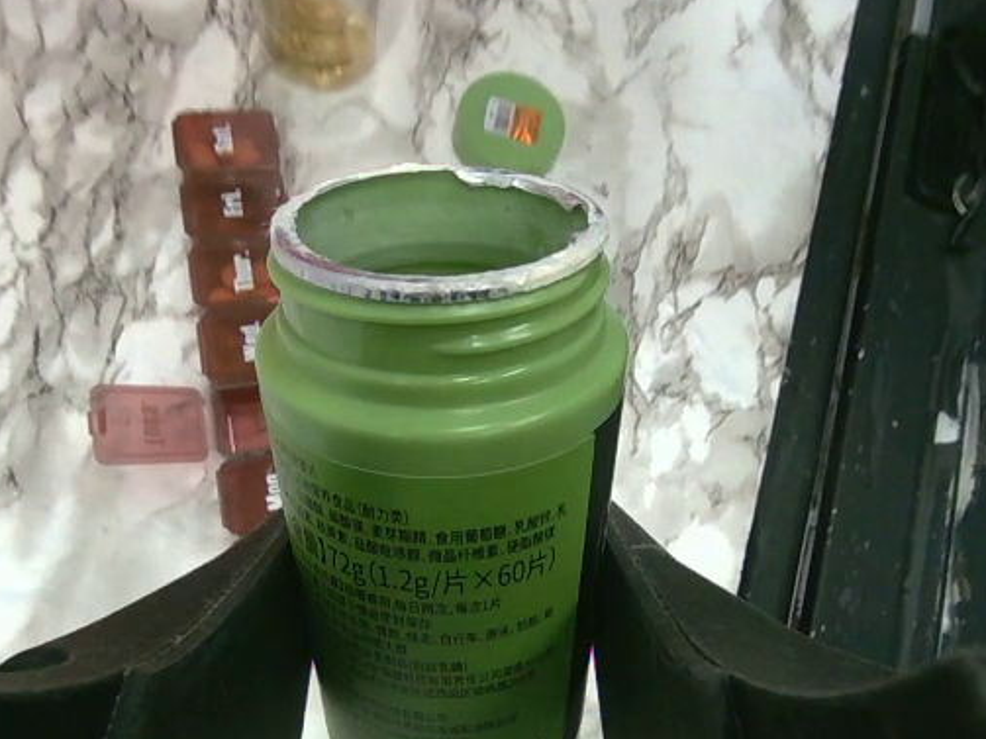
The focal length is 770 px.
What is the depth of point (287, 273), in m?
0.09
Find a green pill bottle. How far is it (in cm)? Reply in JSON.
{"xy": [442, 345], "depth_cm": 8.2}
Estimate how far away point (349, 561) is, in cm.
9.9
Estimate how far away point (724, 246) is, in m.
0.37
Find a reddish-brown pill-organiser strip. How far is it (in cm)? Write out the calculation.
Location: (138, 424)
Endpoints: (89, 424), (204, 424)
Apparent size = 204 - 89 = 115 px
Physical size ≈ 3.8 cm
Depth = focal length * physical size / apparent size = 770 * 3.8 / 115 = 25.4 cm
